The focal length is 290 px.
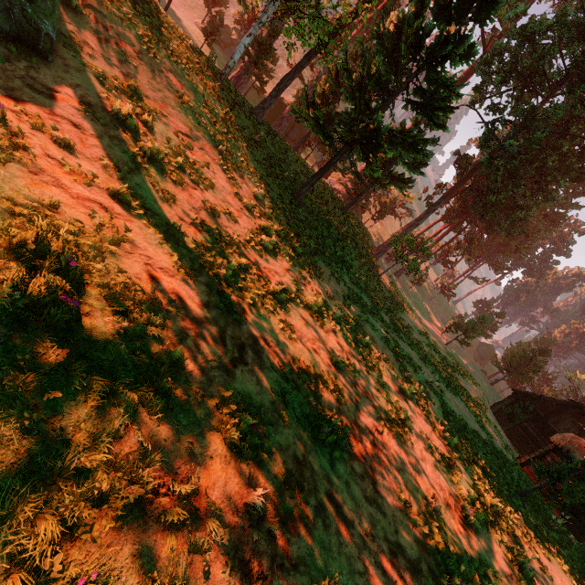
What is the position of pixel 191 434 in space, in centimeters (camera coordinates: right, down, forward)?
(-123, 173, 356)

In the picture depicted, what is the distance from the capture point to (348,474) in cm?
593

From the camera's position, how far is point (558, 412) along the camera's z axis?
26812 millimetres

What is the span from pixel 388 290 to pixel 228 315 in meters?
25.4

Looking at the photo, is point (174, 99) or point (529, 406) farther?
point (529, 406)

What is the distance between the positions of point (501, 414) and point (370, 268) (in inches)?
781

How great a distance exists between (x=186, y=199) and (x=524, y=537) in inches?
668

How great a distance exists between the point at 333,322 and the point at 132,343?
8.60 m

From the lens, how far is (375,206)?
44.2 metres

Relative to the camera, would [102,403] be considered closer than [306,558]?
Yes

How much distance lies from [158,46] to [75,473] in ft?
51.1

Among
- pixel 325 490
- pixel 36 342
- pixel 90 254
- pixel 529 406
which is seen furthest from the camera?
pixel 529 406

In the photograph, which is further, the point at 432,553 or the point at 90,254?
the point at 432,553

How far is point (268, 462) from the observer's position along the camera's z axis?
14.1 feet

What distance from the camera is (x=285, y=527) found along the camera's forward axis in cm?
377

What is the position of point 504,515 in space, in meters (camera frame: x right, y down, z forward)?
(7.91, 8.32, 10.93)

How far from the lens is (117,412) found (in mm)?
3039

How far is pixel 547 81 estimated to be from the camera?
25.8 metres

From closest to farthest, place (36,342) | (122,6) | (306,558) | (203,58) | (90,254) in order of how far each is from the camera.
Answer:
(36,342)
(306,558)
(90,254)
(122,6)
(203,58)

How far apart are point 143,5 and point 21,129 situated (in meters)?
11.8

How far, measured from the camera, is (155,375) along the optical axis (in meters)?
3.74

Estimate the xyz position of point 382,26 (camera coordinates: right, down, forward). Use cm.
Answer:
(434, -1279, 1409)

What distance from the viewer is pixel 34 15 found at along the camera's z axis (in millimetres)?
6859
